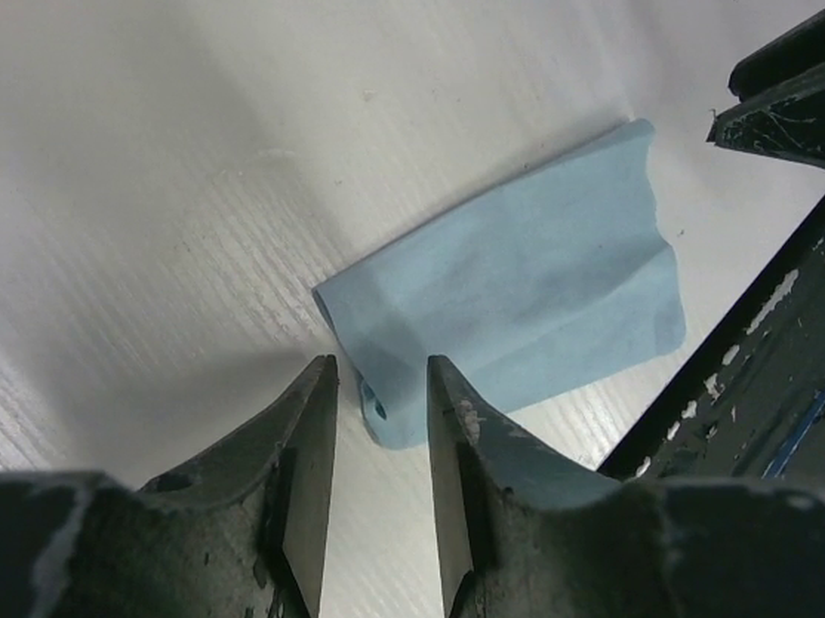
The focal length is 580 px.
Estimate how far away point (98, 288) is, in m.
0.13
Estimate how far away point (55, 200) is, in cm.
12.7
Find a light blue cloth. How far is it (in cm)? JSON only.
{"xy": [542, 285], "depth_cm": 19.3}
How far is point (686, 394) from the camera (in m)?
0.23
